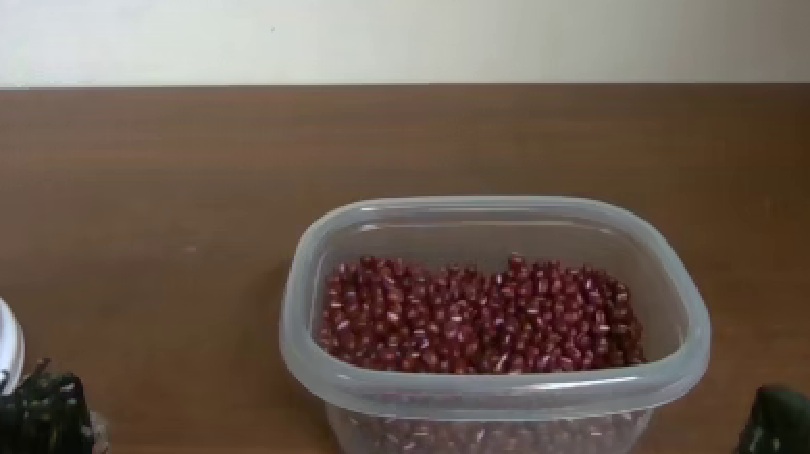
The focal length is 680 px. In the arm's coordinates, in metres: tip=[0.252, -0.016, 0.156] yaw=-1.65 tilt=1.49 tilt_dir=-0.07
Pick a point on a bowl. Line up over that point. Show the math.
Bowl: at (575, 438)
Going straight down, the gripper lands: below the picture
Offset right in the picture ~ 0.057 m
Offset up in the picture ~ 0.107 m
Picture right, in the arm's axes = (cos(yaw), sin(yaw)) = (cos(-1.65), sin(-1.65)) = (-0.079, -0.997)
Picture up, in the arm's axes = (-sin(yaw), cos(yaw)) = (0.997, -0.079)
Move = offset right * picture right + offset up * picture up = 0.057 * (-0.079, -0.997) + 0.107 * (0.997, -0.079) = (0.102, -0.065) m
Goal = tip + move = (0.252, -0.016) + (0.102, -0.065) = (0.354, -0.081) m
Length of the move = sqrt(0.102**2 + (-0.065)**2) = 0.121 m
Lined up before the move (within 0.02 m)? 0.121 >= 0.02, so no
